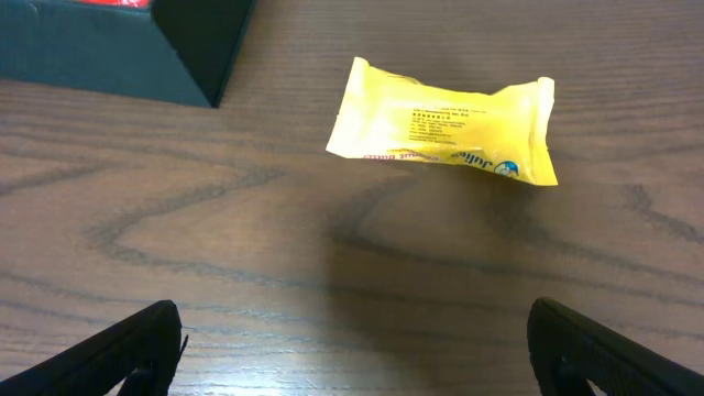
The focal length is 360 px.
If the gripper's fingertips are the origin and the axes are the camera's (x right, y down, z forward), what are the yellow packet's coordinates in inches? -> (1.3, -3.0, 4.2)
